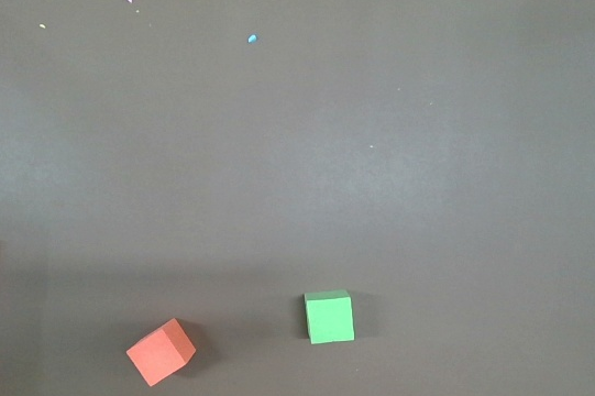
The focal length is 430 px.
A string stretched from the green cube at (329, 318) to the loose orange-red cube at (161, 351) would measure 0.23 m.
The green cube at (329, 318) has a width of 0.06 m.
The z-distance from the camera to the green cube at (329, 318) is 0.57 m.
